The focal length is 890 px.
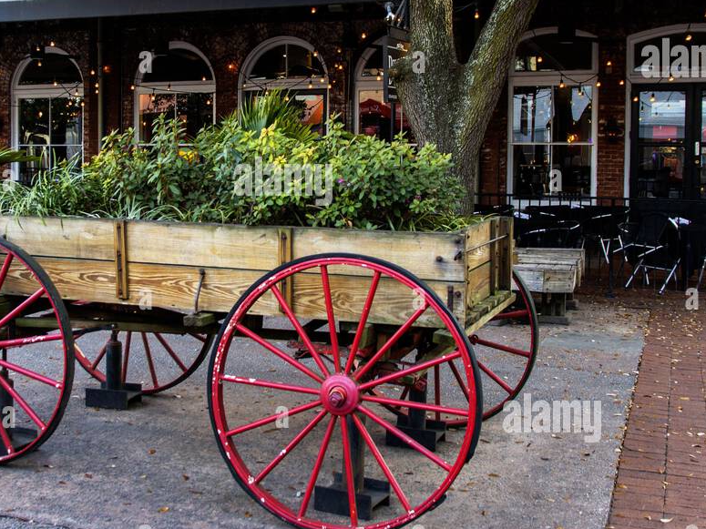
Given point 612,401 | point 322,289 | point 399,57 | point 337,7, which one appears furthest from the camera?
point 337,7

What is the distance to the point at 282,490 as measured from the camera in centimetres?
453

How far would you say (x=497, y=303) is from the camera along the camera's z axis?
184 inches

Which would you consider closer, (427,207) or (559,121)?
(427,207)

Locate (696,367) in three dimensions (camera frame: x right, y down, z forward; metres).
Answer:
(2.84, 0.85, 7.68)

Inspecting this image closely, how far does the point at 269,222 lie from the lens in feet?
14.4

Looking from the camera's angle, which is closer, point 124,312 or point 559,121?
point 124,312

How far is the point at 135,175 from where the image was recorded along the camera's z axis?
4.81 m

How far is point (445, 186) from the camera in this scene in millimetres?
4443

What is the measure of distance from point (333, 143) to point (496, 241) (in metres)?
1.03

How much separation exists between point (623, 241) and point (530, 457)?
7.49 metres

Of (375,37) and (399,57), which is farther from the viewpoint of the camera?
(375,37)

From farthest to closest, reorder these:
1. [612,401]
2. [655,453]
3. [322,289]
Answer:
[612,401], [655,453], [322,289]

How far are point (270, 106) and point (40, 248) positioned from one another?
1.50m

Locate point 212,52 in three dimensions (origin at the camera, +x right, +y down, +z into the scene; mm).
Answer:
(-2608, -3949, 16228)

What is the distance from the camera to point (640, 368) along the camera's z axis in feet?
25.0

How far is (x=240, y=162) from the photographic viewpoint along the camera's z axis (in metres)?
4.53

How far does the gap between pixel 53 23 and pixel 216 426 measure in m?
14.5

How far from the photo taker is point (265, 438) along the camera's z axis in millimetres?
5396

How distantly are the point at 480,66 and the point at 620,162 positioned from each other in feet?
20.7

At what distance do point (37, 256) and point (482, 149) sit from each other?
1129 centimetres

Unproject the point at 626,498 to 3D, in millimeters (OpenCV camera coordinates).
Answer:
(1376, 1182, 4686)

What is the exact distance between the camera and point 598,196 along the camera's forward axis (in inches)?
560
